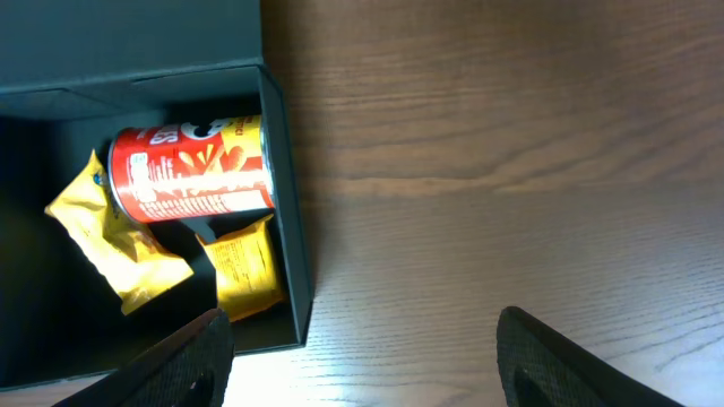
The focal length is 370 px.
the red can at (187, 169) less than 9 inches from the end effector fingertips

Yes

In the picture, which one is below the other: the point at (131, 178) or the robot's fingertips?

The robot's fingertips

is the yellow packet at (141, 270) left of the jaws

Yes

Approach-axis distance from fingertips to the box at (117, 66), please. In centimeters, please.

15.9

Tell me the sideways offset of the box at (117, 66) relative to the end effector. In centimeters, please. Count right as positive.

-14.6

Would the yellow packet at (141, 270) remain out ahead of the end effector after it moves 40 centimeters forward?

No

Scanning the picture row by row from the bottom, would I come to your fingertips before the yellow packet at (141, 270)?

Yes

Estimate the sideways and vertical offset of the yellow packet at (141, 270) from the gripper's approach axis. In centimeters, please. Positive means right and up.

(-15.9, -8.6)

